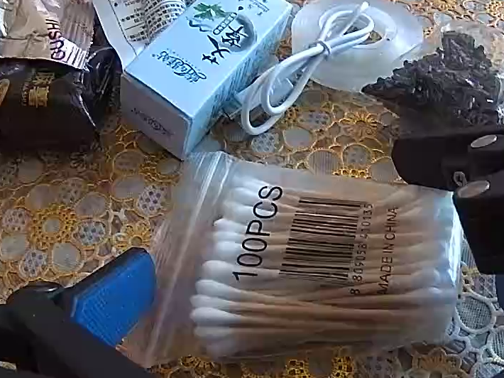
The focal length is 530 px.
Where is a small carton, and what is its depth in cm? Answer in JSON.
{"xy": [179, 83], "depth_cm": 18.0}
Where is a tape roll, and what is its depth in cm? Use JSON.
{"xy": [357, 67], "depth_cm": 23.0}
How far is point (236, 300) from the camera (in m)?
0.139
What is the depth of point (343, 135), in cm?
20.4
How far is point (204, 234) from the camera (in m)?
0.160
